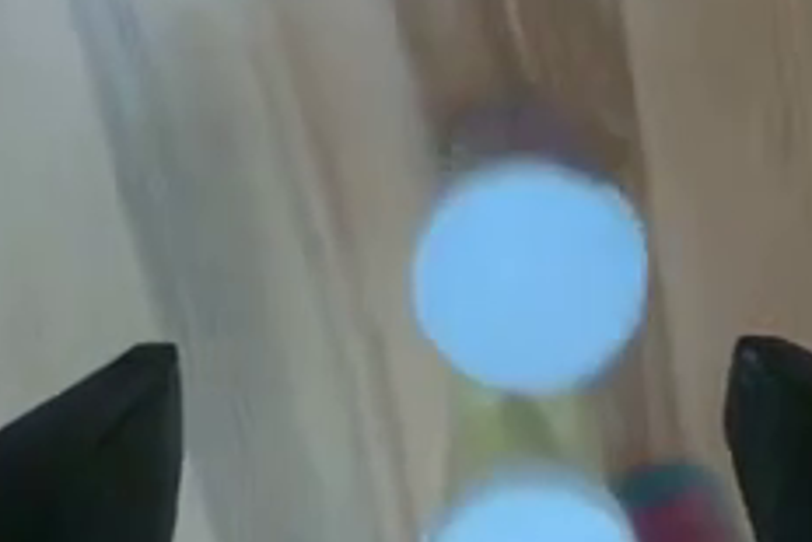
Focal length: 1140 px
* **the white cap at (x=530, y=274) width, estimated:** 2.5cm
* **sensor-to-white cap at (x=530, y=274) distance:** 12.5cm
